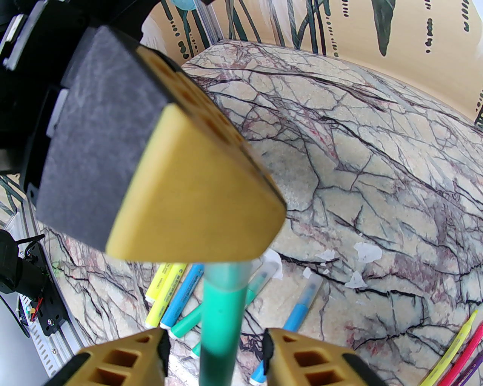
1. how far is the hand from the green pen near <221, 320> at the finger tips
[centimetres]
1.4 cm
